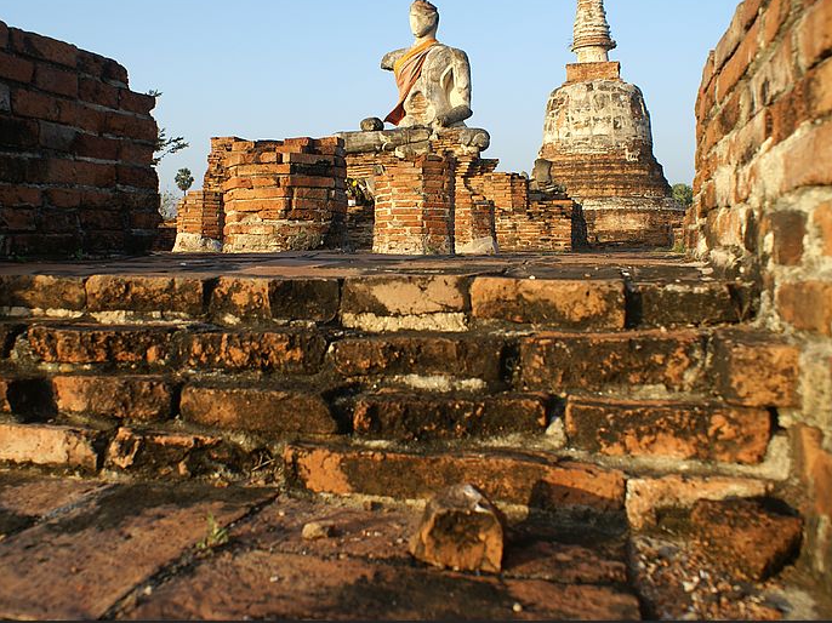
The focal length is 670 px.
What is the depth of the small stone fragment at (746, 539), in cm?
130.9
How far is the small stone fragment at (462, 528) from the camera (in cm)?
132.2
